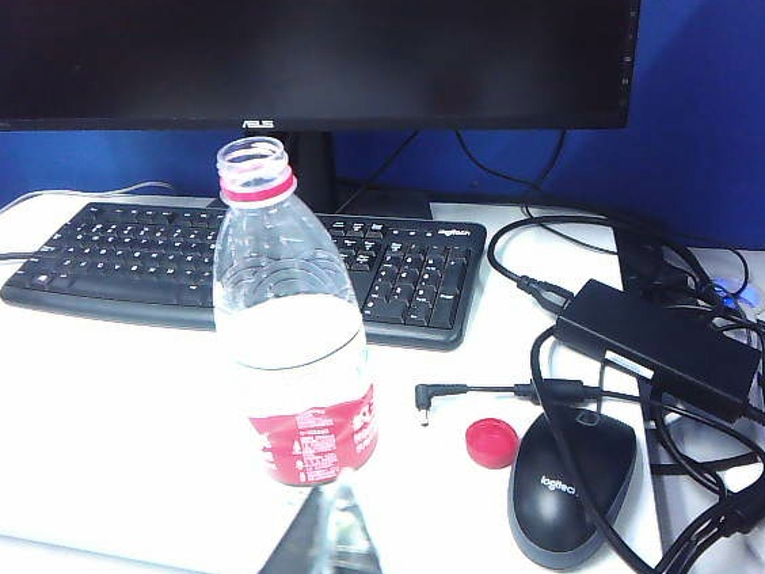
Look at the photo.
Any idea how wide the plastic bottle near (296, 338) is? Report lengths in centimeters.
About 6.8 centimeters across.

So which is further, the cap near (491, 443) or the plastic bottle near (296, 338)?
The cap is the more distant one.

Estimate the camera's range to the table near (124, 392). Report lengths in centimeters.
Somewhere near 47.7 centimeters.

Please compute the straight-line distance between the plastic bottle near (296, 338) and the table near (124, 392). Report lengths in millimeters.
About 254 millimeters.

